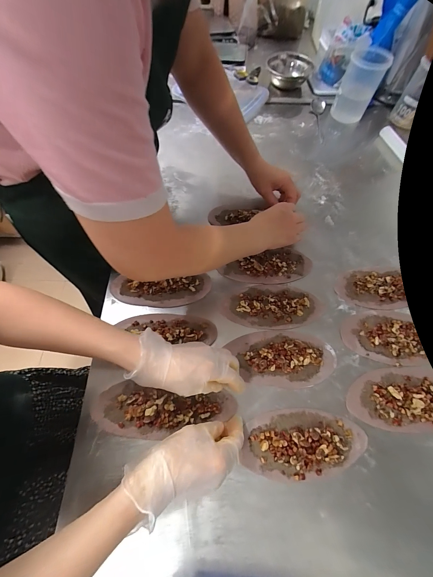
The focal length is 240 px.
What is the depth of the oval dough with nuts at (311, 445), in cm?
34.8
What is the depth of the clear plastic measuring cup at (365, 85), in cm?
65.3
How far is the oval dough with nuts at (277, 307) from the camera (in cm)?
43.7
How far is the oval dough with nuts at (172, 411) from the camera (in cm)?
36.4
